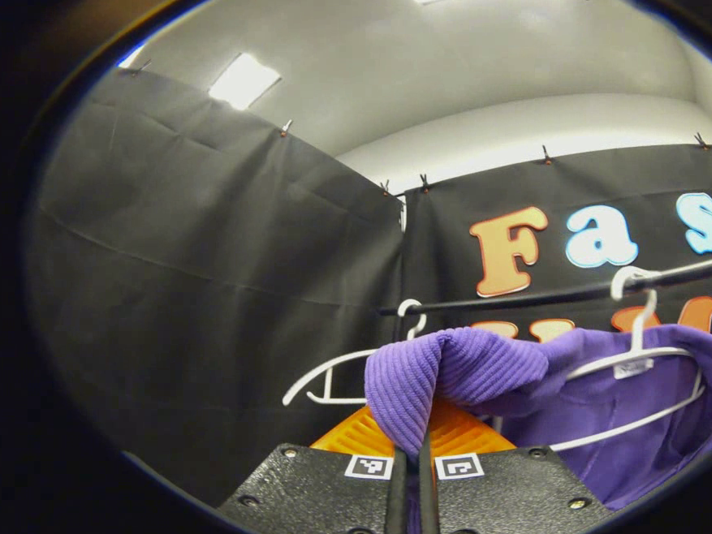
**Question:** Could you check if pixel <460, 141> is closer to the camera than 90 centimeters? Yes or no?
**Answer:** No.

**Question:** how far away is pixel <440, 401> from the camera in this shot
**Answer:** Roughly 10.3 centimeters.

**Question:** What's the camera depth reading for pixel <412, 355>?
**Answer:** Roughly 9.8 centimeters.

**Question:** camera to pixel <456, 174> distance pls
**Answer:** Roughly 99.5 centimeters.

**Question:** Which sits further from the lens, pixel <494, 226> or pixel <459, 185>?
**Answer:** Pixel <459, 185>.

